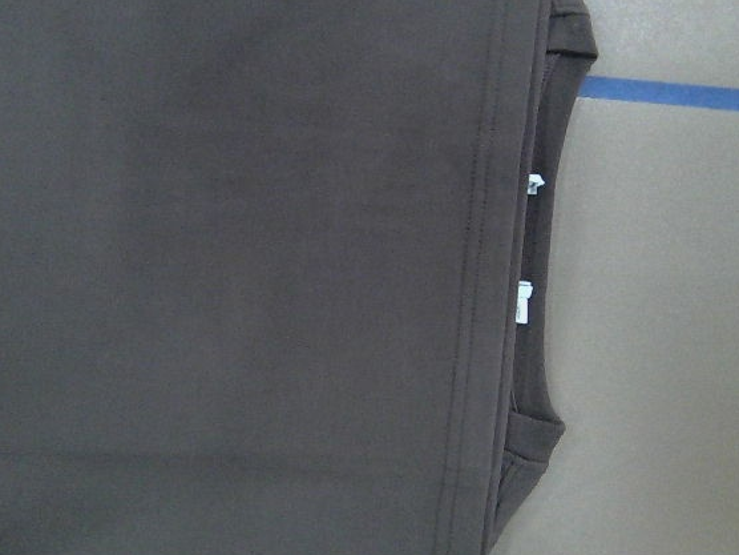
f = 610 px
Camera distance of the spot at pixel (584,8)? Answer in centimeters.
I'd say 27.7 cm.
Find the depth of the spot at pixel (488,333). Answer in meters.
0.278 m from the camera.
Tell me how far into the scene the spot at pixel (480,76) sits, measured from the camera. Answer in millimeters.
It's about 280 mm away.
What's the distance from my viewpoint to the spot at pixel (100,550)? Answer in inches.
Somewhere near 11.4 in.
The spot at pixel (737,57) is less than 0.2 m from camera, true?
no
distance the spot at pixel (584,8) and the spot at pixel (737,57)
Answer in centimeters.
approx 7.1 cm
